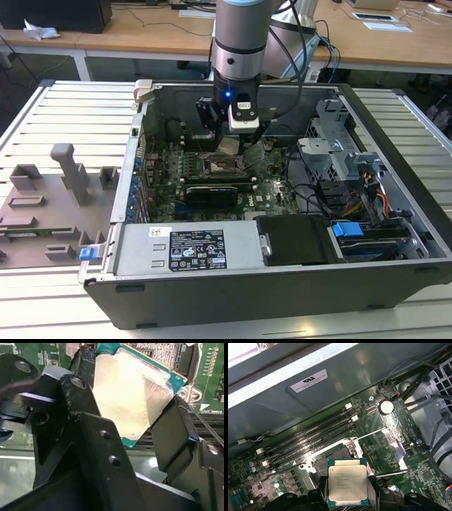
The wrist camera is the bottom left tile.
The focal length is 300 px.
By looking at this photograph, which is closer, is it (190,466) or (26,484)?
(190,466)

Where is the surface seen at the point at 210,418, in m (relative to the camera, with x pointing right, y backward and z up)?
(0.077, -0.236, 0.007)

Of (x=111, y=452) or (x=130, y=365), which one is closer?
(x=111, y=452)

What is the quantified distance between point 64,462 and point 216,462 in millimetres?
58

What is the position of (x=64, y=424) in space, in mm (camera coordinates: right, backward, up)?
(-15, -97, 1)

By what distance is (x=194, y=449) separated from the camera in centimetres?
12.1

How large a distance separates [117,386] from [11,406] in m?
0.06

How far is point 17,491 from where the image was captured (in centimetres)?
22.8

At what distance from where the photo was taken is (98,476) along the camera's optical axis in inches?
2.83

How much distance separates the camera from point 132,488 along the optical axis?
0.07 metres

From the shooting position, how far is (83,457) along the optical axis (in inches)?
3.14

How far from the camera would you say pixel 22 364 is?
0.333ft

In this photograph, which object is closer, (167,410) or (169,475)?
(169,475)

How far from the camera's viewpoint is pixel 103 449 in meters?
0.08

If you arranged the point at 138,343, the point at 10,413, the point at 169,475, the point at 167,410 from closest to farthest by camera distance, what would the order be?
1. the point at 10,413
2. the point at 169,475
3. the point at 167,410
4. the point at 138,343

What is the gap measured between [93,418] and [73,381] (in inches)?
1.02

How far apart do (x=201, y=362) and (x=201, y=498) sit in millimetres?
136

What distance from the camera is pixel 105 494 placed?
0.222 feet

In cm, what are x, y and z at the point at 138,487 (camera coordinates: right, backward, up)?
(0.7, -7.4, -1.5)

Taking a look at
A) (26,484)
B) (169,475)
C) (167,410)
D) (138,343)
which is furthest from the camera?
(26,484)

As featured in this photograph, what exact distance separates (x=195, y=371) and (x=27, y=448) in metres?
0.15

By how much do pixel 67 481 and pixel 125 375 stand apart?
75 mm

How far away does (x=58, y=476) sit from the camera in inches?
3.03
